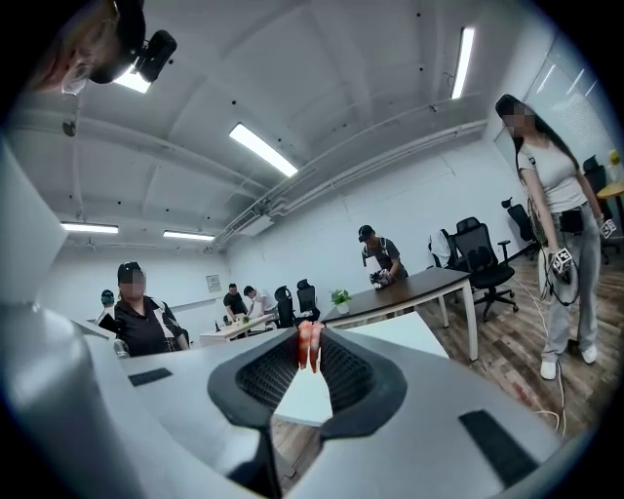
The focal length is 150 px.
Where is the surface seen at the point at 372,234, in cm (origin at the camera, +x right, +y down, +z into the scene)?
(69.2, -23.6, 160.2)

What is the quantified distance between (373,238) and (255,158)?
2.46 meters

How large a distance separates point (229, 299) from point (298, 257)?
5.765 feet

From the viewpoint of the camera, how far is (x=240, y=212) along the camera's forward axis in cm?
357.0

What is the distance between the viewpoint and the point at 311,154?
278.5cm

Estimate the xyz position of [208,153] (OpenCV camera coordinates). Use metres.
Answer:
(-1.686, -1.650, 1.817)

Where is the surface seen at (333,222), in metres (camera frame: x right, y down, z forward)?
(0.468, -0.698, 3.112)

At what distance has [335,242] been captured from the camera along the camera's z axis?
3082mm

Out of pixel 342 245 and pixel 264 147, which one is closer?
pixel 264 147

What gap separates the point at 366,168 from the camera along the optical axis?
239.5 centimetres

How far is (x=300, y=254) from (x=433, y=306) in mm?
2802

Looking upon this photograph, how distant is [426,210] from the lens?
2.31 metres

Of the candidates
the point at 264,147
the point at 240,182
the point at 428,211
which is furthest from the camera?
the point at 240,182

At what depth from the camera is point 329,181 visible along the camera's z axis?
2.53 m

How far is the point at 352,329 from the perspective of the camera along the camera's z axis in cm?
77.6

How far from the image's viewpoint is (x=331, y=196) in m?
3.15

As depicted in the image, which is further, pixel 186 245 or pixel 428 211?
pixel 186 245

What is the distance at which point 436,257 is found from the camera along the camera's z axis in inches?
84.11

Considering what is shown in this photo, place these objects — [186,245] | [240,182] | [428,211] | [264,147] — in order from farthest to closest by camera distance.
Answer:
1. [186,245]
2. [240,182]
3. [428,211]
4. [264,147]

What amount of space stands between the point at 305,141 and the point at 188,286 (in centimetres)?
440.7

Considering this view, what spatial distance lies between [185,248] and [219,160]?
263.3cm

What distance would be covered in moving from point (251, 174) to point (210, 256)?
2935 millimetres

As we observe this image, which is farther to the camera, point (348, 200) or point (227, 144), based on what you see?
point (348, 200)
